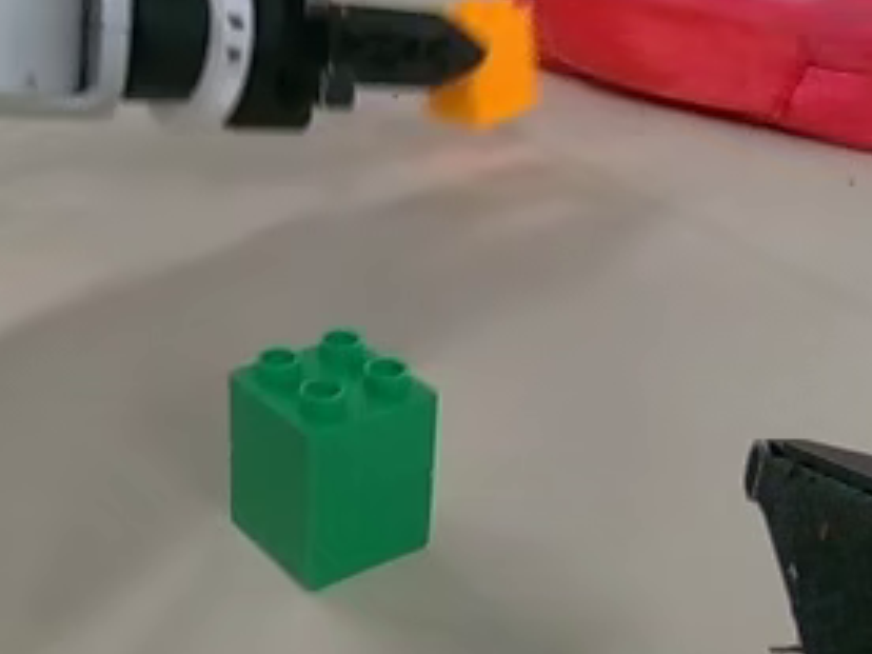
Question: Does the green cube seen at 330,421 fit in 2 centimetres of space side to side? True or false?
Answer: False

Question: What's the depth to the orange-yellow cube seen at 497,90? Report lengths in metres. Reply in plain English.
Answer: The z-distance from the camera to the orange-yellow cube seen at 497,90 is 0.487 metres.

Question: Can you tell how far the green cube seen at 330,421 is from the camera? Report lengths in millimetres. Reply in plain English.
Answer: The distance between the lens and the green cube seen at 330,421 is 242 millimetres.

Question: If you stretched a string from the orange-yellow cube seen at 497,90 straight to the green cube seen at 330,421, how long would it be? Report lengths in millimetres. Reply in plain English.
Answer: Measured point to point, the orange-yellow cube seen at 497,90 and the green cube seen at 330,421 are 284 millimetres apart.

